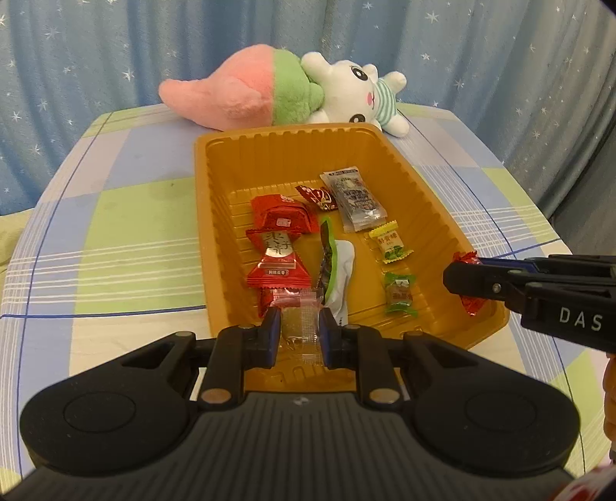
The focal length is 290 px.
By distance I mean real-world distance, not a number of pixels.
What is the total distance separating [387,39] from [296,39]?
0.241 m

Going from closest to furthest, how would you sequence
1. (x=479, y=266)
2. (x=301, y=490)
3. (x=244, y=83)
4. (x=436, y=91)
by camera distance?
1. (x=301, y=490)
2. (x=479, y=266)
3. (x=244, y=83)
4. (x=436, y=91)

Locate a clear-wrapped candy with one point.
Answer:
(298, 327)

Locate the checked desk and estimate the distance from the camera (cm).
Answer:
(115, 238), 26.8 cm

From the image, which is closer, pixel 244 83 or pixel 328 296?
pixel 328 296

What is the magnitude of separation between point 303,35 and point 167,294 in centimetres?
48.4

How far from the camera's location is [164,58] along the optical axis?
1.447 feet

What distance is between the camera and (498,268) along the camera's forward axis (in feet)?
0.409

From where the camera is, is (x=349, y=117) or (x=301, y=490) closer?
(x=301, y=490)

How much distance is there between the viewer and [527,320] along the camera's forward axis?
0.299 feet

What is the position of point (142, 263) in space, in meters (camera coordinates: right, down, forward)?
(-0.158, 0.019, 0.255)

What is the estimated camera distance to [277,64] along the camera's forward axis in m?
0.318

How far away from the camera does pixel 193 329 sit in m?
0.223

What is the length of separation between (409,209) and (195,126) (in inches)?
13.72

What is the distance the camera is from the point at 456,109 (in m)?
0.698

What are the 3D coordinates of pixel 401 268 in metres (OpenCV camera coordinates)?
(0.102, 0.024, 0.277)

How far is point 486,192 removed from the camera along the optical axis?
1.245 feet

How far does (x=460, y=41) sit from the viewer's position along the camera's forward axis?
1.510 ft

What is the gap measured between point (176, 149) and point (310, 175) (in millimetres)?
203
